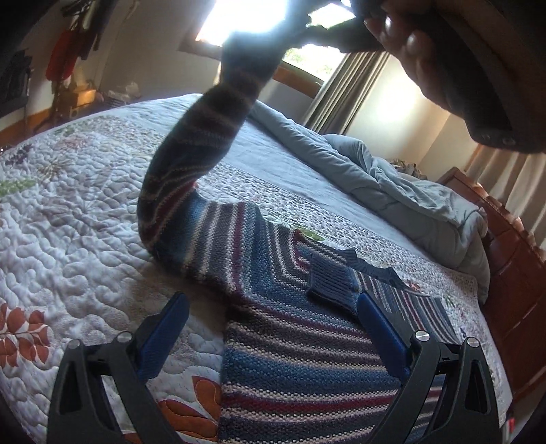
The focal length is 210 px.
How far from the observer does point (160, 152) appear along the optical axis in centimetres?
13.7

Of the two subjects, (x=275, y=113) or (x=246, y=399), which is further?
(x=275, y=113)

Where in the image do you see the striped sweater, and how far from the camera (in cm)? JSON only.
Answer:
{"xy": [293, 345], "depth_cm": 19.3}

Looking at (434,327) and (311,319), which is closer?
(311,319)

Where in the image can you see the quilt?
[68,218]

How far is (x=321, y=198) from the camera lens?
661 mm

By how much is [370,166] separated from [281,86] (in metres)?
1.197

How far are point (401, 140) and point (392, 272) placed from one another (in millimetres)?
1907

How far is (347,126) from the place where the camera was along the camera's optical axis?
5.124 feet

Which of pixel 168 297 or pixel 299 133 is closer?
pixel 168 297

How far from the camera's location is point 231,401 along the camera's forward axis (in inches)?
4.80

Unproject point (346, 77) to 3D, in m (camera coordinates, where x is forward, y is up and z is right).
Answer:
(1.293, 1.277, 0.606)

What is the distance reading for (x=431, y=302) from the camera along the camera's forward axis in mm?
395

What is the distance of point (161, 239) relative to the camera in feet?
0.670

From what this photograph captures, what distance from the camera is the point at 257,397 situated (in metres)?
0.134

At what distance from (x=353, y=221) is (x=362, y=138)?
1444 millimetres

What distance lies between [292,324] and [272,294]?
4.2 centimetres

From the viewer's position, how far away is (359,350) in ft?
0.718

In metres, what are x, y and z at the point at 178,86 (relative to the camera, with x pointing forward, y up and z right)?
(1.466, 1.369, -0.888)
